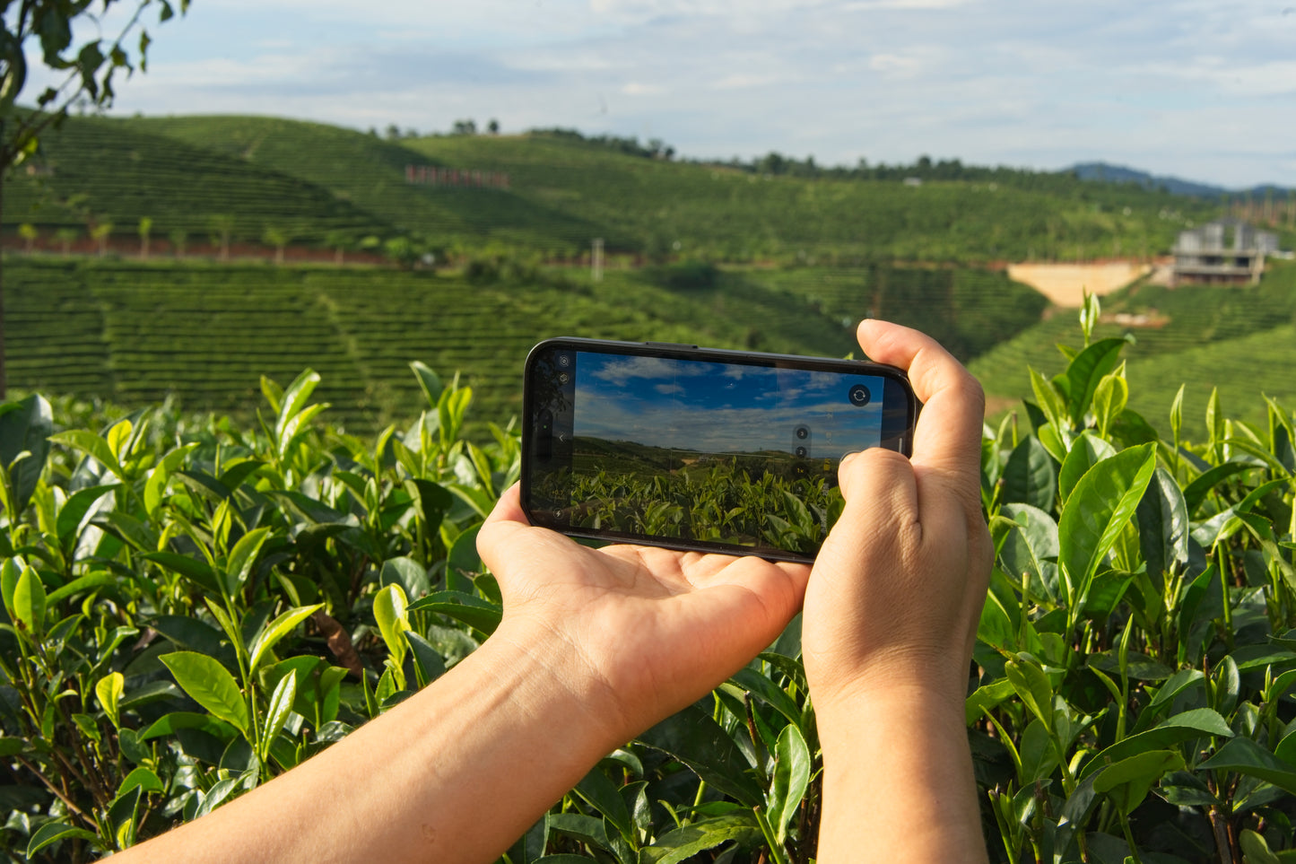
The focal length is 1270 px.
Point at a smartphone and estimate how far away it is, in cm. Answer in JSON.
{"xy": [700, 444], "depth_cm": 48.6}
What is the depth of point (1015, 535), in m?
0.47
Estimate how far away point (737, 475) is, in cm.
48.3
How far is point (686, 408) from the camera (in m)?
0.48
